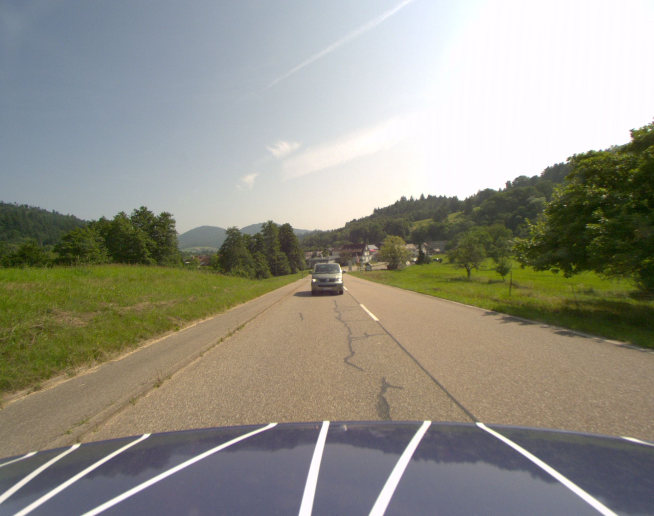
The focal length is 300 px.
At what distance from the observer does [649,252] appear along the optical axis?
7103mm

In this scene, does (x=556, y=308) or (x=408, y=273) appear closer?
(x=556, y=308)

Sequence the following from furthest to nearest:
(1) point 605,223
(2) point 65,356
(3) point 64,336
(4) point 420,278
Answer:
(4) point 420,278 > (1) point 605,223 > (3) point 64,336 > (2) point 65,356

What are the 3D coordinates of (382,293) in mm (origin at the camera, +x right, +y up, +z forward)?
(3426, -2225, 18542)

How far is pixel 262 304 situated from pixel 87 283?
22.3 feet

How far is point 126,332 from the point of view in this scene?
648cm

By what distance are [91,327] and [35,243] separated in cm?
8086

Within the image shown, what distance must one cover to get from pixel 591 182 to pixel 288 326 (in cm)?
1107

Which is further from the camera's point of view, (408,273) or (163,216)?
(408,273)

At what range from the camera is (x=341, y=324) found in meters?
8.74

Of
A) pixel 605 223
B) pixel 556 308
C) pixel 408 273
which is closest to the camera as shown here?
pixel 605 223

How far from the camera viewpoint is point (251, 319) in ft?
32.2

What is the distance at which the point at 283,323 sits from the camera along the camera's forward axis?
928 cm

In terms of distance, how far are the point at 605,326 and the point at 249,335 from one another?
9.51m

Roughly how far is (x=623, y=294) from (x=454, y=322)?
41412 mm

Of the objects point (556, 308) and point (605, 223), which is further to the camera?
point (556, 308)

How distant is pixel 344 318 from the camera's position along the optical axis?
9.87m

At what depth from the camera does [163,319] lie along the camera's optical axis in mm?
8018

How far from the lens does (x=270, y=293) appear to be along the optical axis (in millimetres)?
19931

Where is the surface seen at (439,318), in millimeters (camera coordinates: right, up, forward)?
(3475, -1888, 9216)

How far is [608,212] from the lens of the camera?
848 cm

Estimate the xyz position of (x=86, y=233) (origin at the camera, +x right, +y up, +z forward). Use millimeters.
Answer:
(-42675, 4294, 53149)

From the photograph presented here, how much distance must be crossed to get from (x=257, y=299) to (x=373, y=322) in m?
9.10
